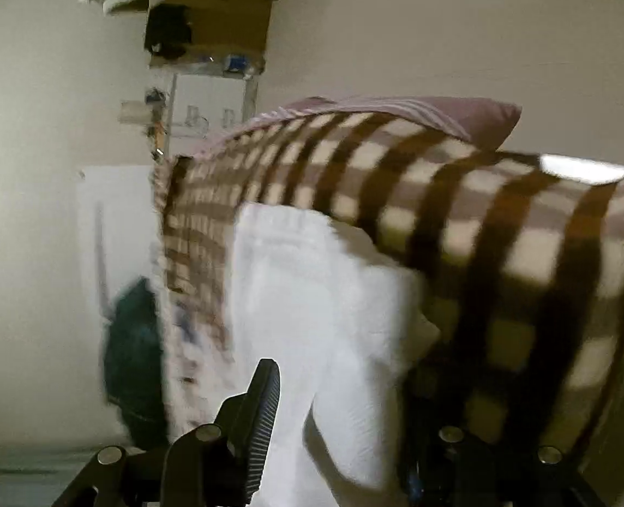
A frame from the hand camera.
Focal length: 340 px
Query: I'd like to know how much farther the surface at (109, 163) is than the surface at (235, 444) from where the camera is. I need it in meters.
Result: Around 2.0 m.
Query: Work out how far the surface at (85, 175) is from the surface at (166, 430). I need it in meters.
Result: Around 1.9 m.
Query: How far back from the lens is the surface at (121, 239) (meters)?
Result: Around 2.3 m.
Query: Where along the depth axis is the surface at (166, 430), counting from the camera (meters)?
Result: Around 1.8 m.
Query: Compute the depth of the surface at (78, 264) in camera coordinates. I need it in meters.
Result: Around 2.2 m.
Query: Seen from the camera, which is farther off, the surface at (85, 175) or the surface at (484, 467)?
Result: The surface at (85, 175).
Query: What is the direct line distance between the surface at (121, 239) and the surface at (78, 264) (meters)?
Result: Around 0.4 m.
